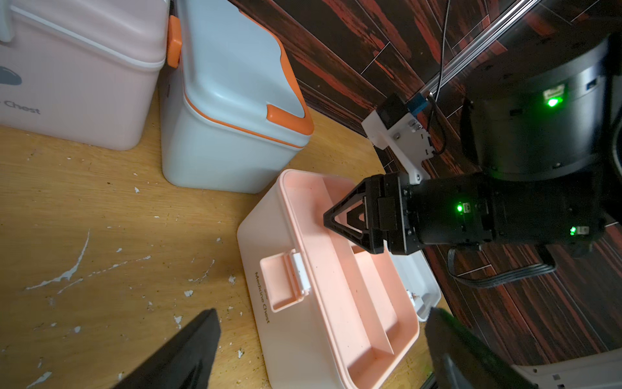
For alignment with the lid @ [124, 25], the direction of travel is left.
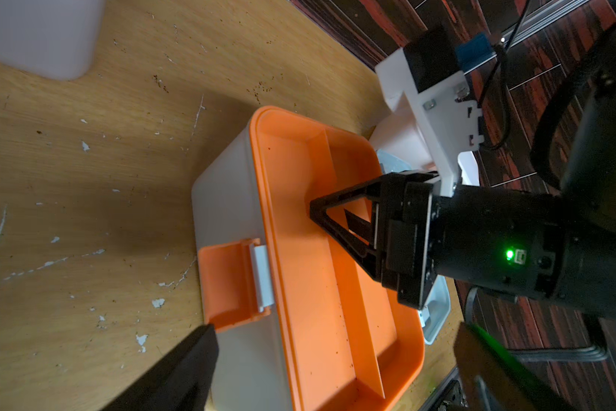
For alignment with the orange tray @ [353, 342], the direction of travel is right.
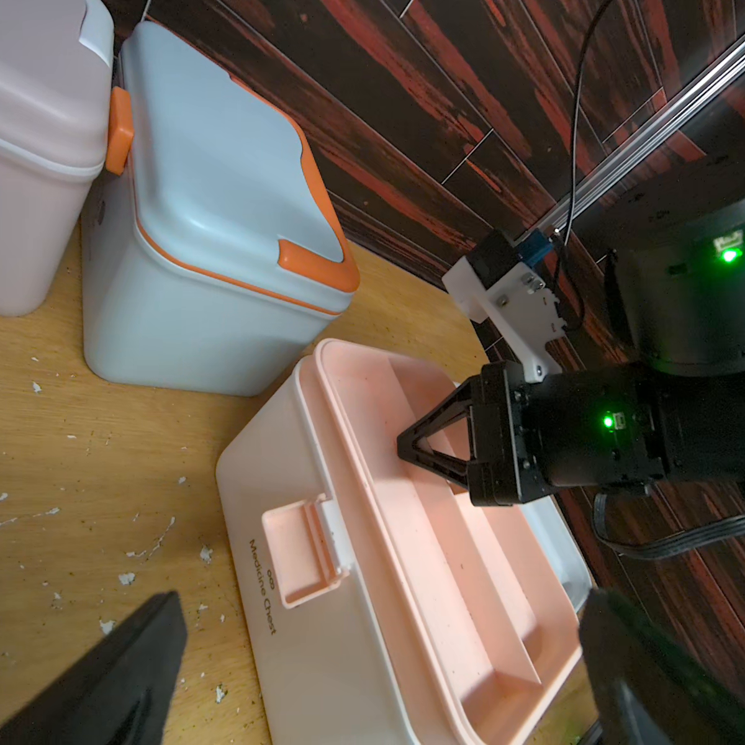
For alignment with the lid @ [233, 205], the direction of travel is left.
